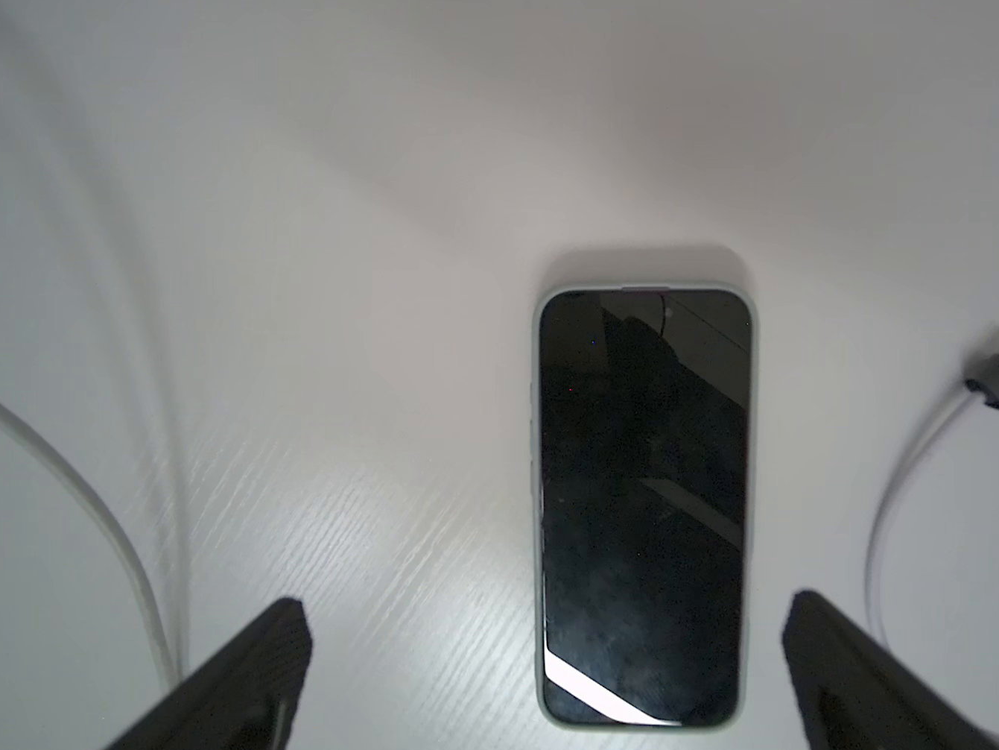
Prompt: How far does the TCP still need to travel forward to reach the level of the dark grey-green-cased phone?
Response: 0.069 m along the approach axis.

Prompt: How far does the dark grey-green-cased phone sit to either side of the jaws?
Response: Looks like 0.033 m right.

